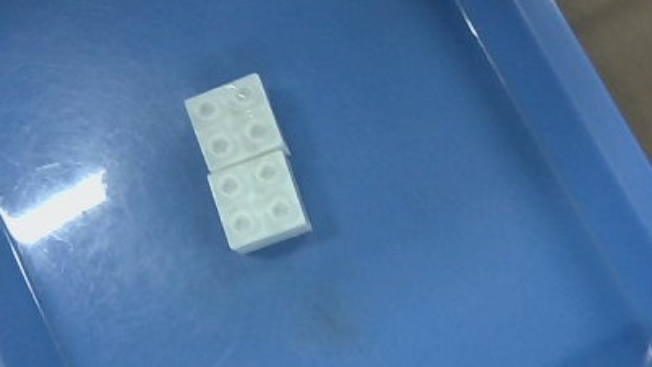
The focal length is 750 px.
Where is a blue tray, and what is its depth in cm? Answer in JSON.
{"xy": [498, 327], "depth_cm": 30.6}
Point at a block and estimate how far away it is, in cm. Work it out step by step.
Position in the image: (260, 208)
Edges: (244, 163), (272, 243)
Apparent size = √((272 - 244)² + (243 - 163)²) = 85 px
Physical size ≈ 3.4 cm
Depth = focal length × physical size / apparent size = 750 × 3.4 / 85 = 30.0 cm
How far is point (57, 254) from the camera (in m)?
0.323
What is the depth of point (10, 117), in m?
0.332
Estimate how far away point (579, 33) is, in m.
0.317
